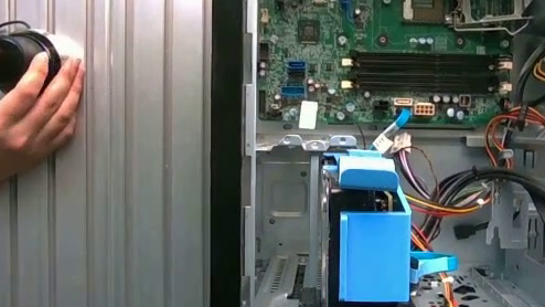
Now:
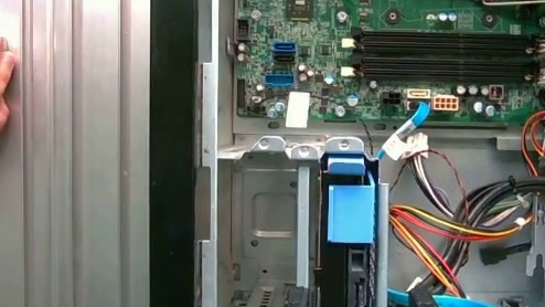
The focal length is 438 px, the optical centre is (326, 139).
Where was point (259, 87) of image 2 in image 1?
[277, 97]
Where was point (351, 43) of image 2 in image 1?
[349, 62]
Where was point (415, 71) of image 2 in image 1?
[400, 83]
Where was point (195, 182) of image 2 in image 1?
[241, 171]
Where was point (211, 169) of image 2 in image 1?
[252, 159]
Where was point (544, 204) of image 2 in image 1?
[499, 188]
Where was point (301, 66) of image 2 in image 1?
[310, 80]
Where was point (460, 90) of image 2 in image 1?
[436, 98]
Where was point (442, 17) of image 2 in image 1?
[422, 40]
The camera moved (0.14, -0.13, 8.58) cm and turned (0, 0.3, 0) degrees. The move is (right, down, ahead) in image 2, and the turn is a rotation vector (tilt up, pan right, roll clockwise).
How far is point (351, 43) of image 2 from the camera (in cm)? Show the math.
In image 1: (349, 62)
Lens distortion: small
With the camera's turn undone = (349, 62) rotated by (0, -0.3, 0) degrees = (347, 62)
Shift in y = 62 - 43 = 19 px
Pixels from centre = 62 - 139 = -77 px
Depth = (focal length × move down - pixels from centre × move ahead) / shift = (438 × (-0.13) - (-77) × 8.58) / 19 = (-56.94 - (-660.66)) / 19 = 603.72 / 19 = 31.8 cm
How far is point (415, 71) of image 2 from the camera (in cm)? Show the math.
In image 1: (400, 83)
Lens distortion: small
With the camera's turn undone = (400, 83) rotated by (0, -0.3, 0) degrees = (398, 83)
Shift in x = 398 - 415 = -17 px
Pixels from centre = 398 - 326 = 72 px
Depth = (focal length × move right - pixels from centre × move ahead) / shift = (438 × 0.14 - 72 × 8.58) / (-17) = (61.32 - 617.76) / (-17) = -556.44 / (-17) = 32.7 cm
